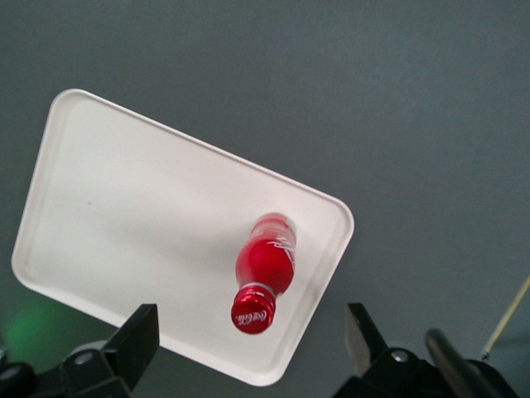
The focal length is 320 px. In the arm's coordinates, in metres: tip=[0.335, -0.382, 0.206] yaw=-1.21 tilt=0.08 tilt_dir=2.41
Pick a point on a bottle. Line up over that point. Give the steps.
Bottle: pixel (267, 269)
Spot straight below the gripper: (251, 298)
Error right in the image ≈ 0.004 m
Error up in the image ≈ 0.000 m
Image right, in the arm's axes = (cos(yaw), sin(yaw)) = (cos(-1.21), sin(-1.21)) = (0.353, -0.936)
Image up, in the arm's axes = (-sin(yaw), cos(yaw)) = (0.936, 0.353)
Move = error right × image right + error up × image up = 0.004 × (0.353, -0.936) + 0.000 × (0.936, 0.353) = (0.001, -0.004) m
Target = tip + move = (0.335, -0.382) + (0.001, -0.004) = (0.336, -0.386) m
Distance to move = √(0.001² + (-0.004)²) = 0.004 m
Lined up before the move (within 0.02 m)? 0.004 < 0.02, so yes
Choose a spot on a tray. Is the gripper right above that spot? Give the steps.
Tray: pixel (132, 224)
Spot straight below the gripper: (251, 298)
Error right in the image ≈ -0.164 m
Error up in the image ≈ -0.008 m (measured in the arm's xy plane; from this camera angle, the point appears above the landing spot)
Image right, in the arm's axes = (cos(yaw), sin(yaw)) = (cos(-1.21), sin(-1.21)) = (0.353, -0.936)
Image up, in the arm's axes = (-sin(yaw), cos(yaw)) = (0.936, 0.353)
Move = error right × image right + error up × image up = -0.164 × (0.353, -0.936) + (-0.008) × (0.936, 0.353) = (-0.065, 0.151) m
Target = tip + move = (0.335, -0.382) + (-0.065, 0.151) = (0.270, -0.231) m
Distance to move = √((-0.065)² + 0.151²) = 0.164 m
Lined up (within 0.02 m)? 0.164 ≥ 0.02, so no
